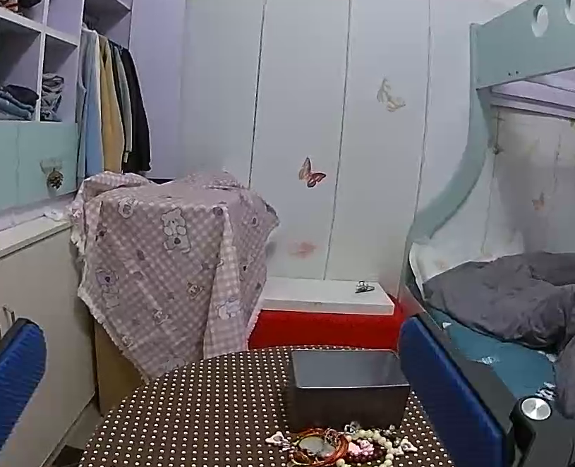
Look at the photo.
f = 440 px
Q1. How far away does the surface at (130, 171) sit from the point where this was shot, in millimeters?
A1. 1648 mm

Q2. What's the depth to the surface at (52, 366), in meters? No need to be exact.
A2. 1.09 m

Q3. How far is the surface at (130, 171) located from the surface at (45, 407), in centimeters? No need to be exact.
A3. 98 cm

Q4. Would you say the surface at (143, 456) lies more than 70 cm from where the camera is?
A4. Nope

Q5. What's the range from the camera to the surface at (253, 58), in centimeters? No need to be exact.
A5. 184 cm

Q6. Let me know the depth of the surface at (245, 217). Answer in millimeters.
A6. 1578 mm

